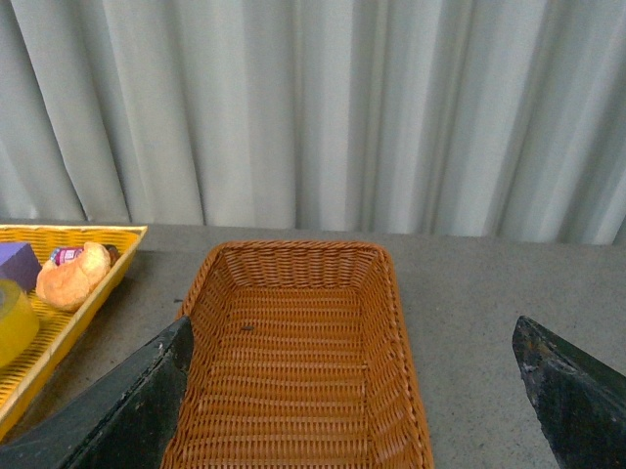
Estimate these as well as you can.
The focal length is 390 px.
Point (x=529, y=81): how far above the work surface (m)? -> 0.264 m.
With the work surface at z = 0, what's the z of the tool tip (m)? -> 0.278 m.
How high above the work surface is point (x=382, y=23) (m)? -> 0.338 m.
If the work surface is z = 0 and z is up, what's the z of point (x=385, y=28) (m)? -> 0.332 m.
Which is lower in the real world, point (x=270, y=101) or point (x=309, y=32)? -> Point (x=270, y=101).
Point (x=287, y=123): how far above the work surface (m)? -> 0.195 m.
